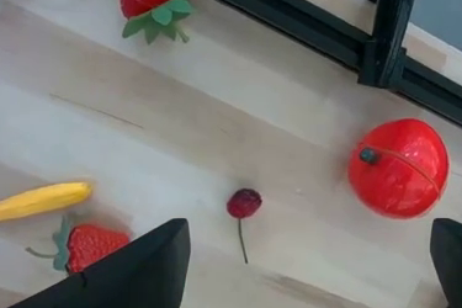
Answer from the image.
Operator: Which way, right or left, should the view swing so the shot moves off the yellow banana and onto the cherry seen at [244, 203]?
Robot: Right
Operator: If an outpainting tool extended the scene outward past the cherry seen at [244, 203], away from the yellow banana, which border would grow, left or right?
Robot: Right
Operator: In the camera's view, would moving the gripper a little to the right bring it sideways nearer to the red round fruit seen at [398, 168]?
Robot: Yes
